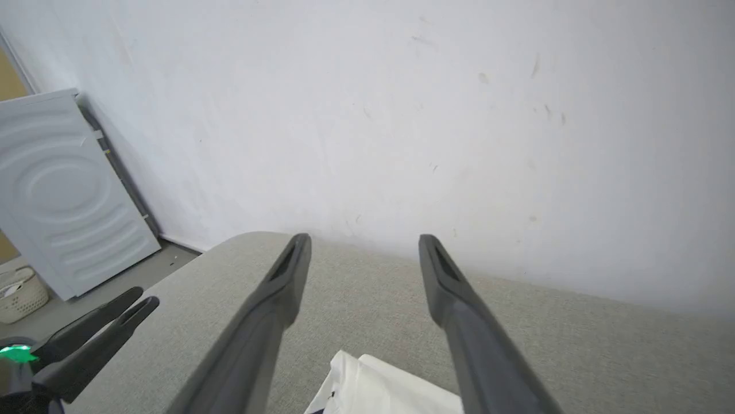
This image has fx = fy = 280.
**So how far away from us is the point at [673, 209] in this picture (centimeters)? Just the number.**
34.0

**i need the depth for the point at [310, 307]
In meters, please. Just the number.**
0.376

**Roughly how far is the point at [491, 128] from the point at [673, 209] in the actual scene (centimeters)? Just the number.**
24.5

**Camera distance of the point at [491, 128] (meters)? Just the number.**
0.415

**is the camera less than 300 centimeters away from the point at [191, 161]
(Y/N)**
Y

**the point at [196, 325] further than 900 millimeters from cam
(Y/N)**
N

